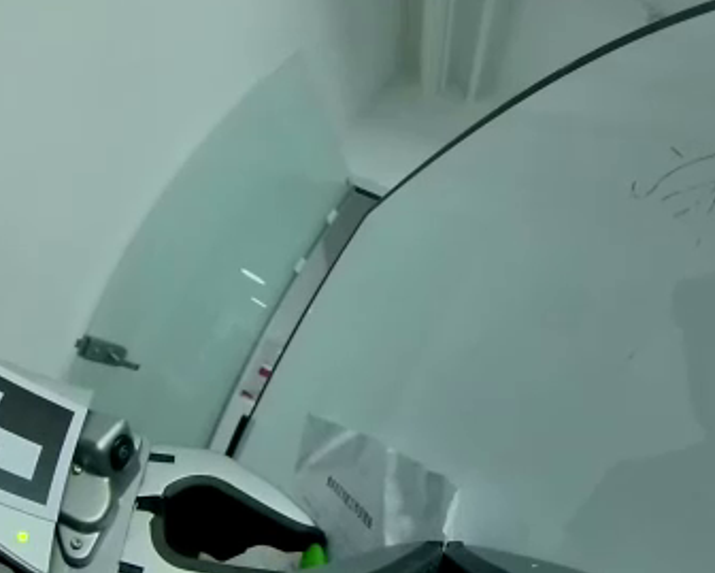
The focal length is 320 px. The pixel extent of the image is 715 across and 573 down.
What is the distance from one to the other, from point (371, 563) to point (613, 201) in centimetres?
18.1

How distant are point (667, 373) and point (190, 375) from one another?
5.427ft

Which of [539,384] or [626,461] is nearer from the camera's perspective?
[626,461]

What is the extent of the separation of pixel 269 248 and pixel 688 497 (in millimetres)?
1739

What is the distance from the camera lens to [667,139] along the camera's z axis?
111 mm

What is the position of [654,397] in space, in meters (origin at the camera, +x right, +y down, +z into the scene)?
(0.098, 0.032, 0.073)

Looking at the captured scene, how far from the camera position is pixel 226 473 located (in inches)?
6.73

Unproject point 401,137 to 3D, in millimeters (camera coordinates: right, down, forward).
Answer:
(251, -998, 2159)

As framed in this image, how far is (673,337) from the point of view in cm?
6.9

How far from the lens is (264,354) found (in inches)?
71.31

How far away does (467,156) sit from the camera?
1.245 feet

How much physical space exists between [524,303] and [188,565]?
0.21m

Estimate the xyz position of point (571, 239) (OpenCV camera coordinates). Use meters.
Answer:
(0.102, -0.029, 0.139)

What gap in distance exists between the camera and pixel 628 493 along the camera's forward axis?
0.203ft

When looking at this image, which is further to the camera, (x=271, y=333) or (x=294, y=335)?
(x=271, y=333)

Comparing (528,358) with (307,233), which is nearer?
(528,358)

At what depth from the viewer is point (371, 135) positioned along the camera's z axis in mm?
2187

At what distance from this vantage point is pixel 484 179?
0.29m

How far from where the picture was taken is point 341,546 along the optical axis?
135 mm

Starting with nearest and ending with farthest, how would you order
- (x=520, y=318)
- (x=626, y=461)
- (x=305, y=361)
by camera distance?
(x=626, y=461)
(x=520, y=318)
(x=305, y=361)

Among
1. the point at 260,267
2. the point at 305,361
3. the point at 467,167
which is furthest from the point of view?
the point at 260,267

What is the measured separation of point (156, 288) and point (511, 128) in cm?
132.6

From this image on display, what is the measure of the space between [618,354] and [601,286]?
0.113 ft
